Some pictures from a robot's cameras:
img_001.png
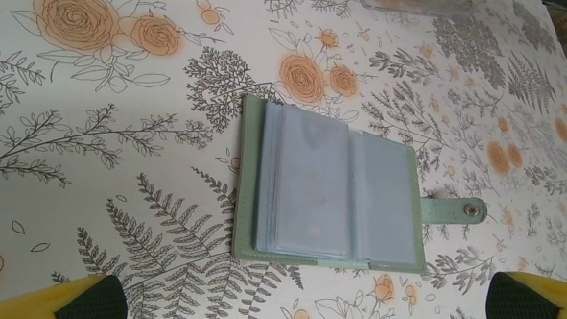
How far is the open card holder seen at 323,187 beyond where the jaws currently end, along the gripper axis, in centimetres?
about 14.3 cm
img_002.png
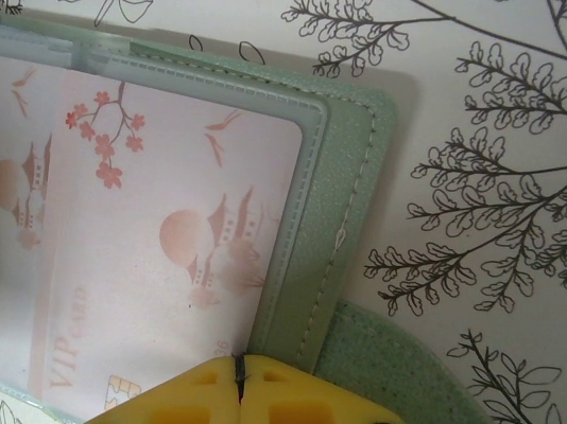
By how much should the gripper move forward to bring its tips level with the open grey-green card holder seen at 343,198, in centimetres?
about 0.7 cm
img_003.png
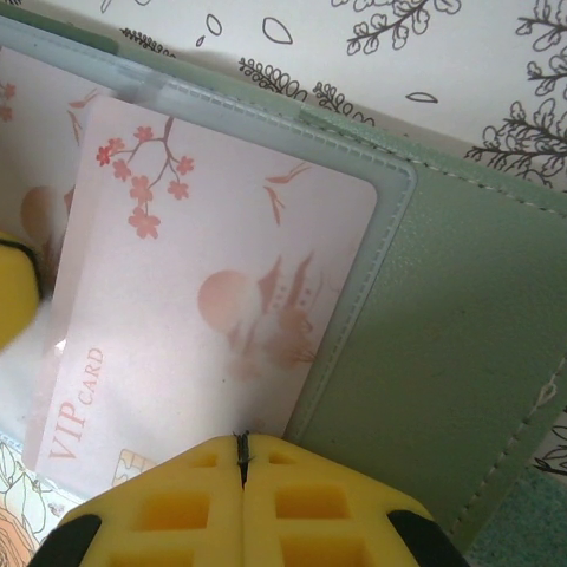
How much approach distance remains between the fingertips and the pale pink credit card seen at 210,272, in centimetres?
about 1.4 cm
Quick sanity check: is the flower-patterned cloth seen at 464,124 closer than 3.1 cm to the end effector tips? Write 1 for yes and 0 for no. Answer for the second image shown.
0
